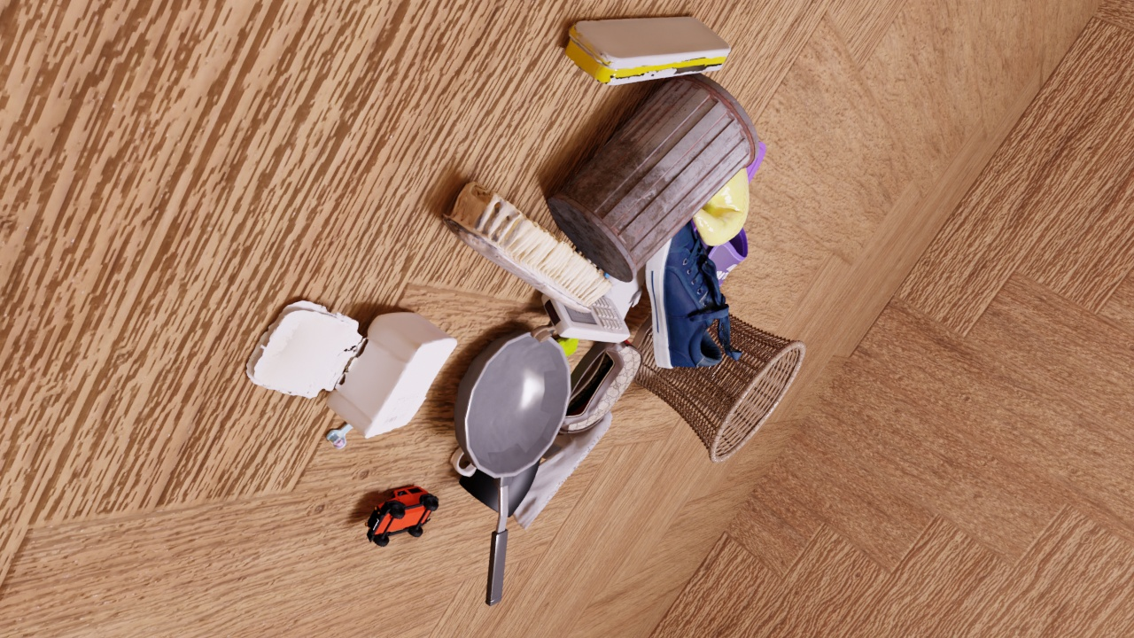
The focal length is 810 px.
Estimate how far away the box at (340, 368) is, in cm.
72.8
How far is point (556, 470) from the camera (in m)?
1.155
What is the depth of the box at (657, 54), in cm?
78.2
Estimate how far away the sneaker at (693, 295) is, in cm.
107.5
